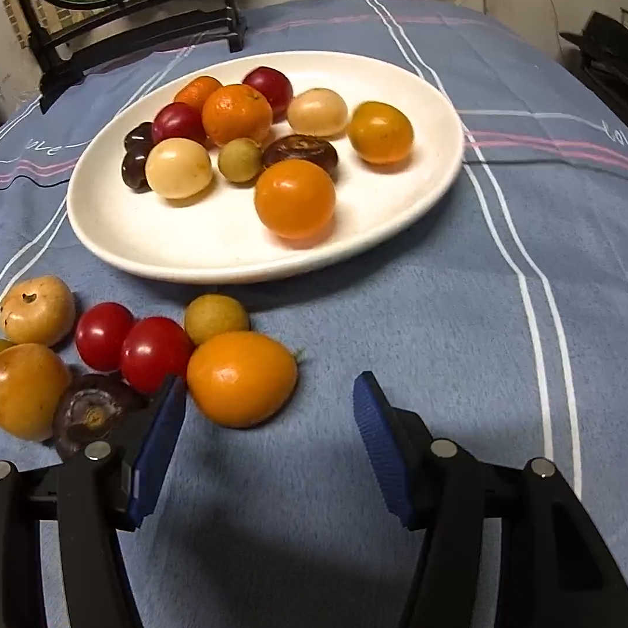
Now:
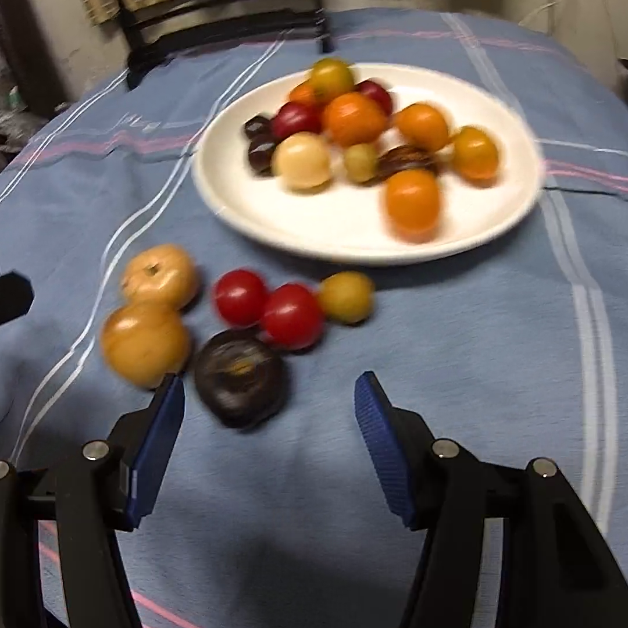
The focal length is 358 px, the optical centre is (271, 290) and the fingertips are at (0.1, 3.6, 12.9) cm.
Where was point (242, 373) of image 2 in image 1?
[97, 425]
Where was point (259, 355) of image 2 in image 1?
[112, 404]
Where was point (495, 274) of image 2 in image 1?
[410, 273]
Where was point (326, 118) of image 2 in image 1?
[204, 116]
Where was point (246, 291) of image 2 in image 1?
[105, 329]
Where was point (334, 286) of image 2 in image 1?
[194, 316]
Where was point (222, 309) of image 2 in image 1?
[81, 350]
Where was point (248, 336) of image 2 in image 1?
[110, 380]
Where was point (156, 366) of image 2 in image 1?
[29, 413]
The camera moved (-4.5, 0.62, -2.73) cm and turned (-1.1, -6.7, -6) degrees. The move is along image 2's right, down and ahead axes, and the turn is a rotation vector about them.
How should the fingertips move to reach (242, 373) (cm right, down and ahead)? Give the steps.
Same point in image 1: (97, 425)
Lens distortion: too large to triangulate
Depth by eye ≈ 15.4 cm
Right of the camera = (x - centre x) · depth / focal length = (242 - 271) · 15.4 / 358 = -1.2 cm
Down from the camera = (y - centre y) · depth / focal length = (373 - 290) · 15.4 / 358 = 3.6 cm
From the fingertips = (right, down, depth) - fingertips = (-1.2, 3.6, 15.4) - (0.1, 3.6, 12.9) = (-1.3, 0.0, 2.5) cm
If I closed now, would that point be between the fingertips? no
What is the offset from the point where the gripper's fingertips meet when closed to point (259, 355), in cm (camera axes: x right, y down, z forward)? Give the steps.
Same point in image 1: (112, 404)
Lens distortion: too large to triangulate
Depth by eye ≈ 16.0 cm
Right of the camera = (x - centre x) · depth / focal length = (259 - 271) · 16.0 / 358 = -0.5 cm
Down from the camera = (y - centre y) · depth / focal length = (355 - 290) · 16.0 / 358 = 2.9 cm
From the fingertips = (right, down, depth) - fingertips = (-0.5, 2.9, 16.0) - (0.1, 3.6, 12.9) = (-0.6, -0.7, 3.1) cm
If I closed now, would that point be between the fingertips? no
